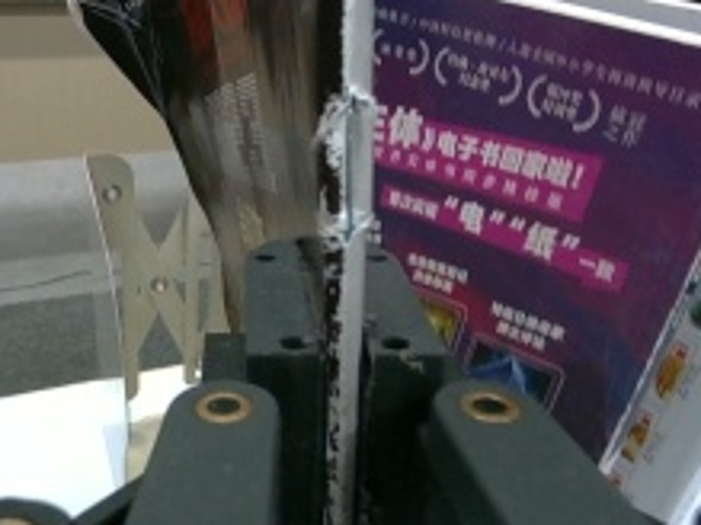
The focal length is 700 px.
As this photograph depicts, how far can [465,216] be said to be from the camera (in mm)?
288

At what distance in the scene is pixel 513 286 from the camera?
0.906ft

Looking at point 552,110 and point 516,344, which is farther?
point 516,344

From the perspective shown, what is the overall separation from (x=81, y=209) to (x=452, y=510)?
2084 millimetres

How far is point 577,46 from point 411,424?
7.60 inches

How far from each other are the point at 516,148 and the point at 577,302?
0.195 ft

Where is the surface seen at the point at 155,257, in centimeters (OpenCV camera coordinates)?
(-10.4, -0.3, 35.7)

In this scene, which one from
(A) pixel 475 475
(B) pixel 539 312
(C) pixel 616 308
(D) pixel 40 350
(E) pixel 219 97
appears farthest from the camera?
(D) pixel 40 350

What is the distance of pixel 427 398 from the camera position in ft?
0.270

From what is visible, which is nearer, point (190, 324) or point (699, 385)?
point (699, 385)

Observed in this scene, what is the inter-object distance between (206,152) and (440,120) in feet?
0.427

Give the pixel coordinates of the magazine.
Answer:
(257, 40)

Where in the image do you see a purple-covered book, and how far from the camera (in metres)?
(545, 248), 0.263 metres

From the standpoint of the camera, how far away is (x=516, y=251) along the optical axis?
0.894 feet

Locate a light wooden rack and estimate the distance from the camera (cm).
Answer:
[155,308], 37.2 cm

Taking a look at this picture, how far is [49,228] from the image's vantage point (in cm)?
186.0

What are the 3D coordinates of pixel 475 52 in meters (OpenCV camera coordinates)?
(0.046, -0.080, 0.270)

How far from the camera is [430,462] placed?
0.075m

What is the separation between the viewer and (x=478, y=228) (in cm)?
28.4

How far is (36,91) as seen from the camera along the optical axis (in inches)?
54.18
